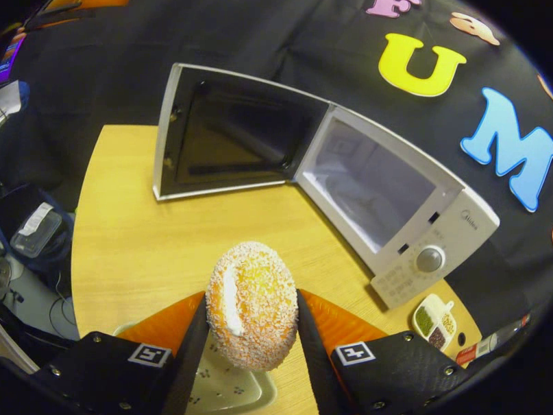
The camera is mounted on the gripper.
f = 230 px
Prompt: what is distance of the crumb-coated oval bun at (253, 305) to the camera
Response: Roughly 0.11 m

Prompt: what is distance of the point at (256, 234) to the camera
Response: Roughly 0.36 m

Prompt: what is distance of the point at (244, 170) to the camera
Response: Roughly 0.40 m

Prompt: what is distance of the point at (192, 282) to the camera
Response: Roughly 0.24 m

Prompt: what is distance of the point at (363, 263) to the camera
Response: Roughly 0.41 m

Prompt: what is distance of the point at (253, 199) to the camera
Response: Roughly 0.43 m

